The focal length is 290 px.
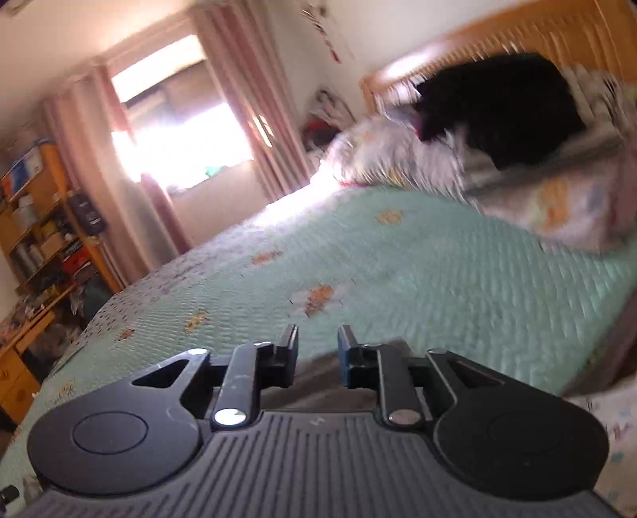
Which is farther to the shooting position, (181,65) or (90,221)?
(181,65)

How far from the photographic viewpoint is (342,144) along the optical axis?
1444mm

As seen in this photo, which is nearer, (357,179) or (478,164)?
(478,164)

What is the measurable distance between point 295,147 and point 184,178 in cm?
107.9

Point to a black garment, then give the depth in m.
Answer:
(497, 107), 0.379 m

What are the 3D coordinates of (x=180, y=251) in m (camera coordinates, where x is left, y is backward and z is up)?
(1.190, -2.370, 0.068)

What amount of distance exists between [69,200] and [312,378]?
253.5 cm

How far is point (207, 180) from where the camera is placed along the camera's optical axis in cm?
243.8

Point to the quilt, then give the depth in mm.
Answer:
(398, 271), 491 mm

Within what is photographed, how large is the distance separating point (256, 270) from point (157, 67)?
2871 millimetres

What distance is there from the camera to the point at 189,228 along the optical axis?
245.9 centimetres

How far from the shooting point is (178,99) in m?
2.714

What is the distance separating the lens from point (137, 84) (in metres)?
2.319

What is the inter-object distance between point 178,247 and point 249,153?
103.0 centimetres

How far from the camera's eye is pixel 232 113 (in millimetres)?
2271

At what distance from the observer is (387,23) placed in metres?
1.275

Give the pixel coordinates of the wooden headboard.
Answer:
(517, 36)

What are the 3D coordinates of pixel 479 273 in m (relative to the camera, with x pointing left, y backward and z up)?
(-0.234, -0.386, -0.020)

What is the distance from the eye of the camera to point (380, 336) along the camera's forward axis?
1.206ft
